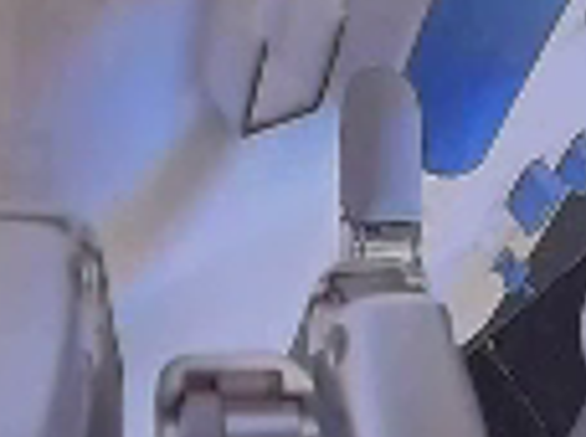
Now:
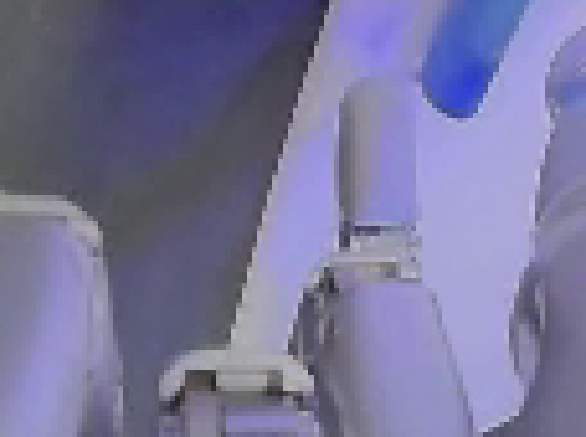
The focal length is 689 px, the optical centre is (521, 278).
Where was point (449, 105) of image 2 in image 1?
out of view
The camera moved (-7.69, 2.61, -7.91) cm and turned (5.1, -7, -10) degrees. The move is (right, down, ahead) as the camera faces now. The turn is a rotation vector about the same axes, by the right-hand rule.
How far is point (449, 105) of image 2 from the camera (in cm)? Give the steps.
Match in image 1: out of view, so can't triangulate
Depth by eye ≈ 13.4 cm
